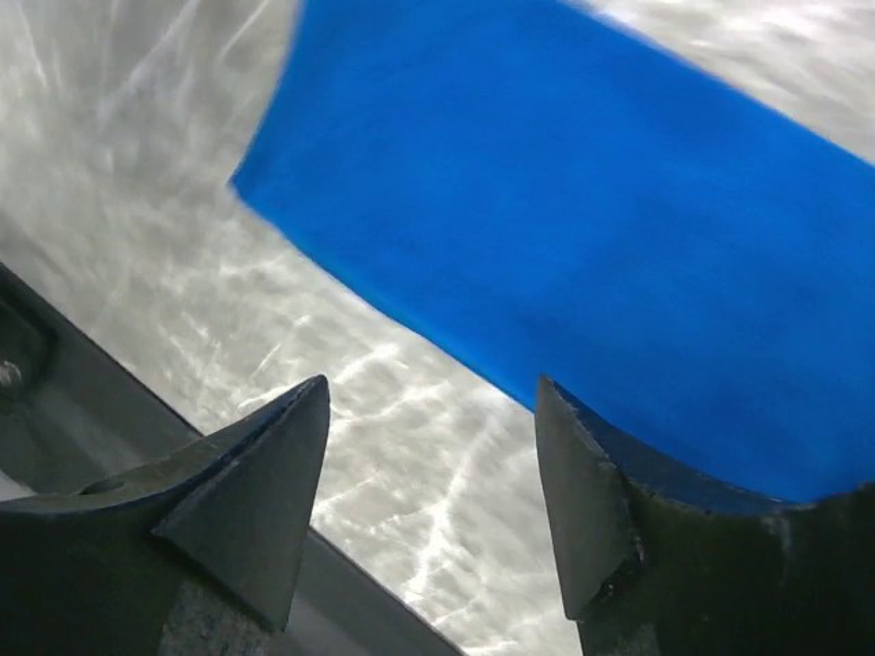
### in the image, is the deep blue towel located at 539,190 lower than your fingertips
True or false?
False.

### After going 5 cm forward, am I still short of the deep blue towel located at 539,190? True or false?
true

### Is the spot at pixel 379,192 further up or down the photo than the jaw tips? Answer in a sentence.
In the photo, the spot at pixel 379,192 appears further up.

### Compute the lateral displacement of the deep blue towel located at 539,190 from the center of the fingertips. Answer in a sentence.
It comes to 4.4 cm to the right.

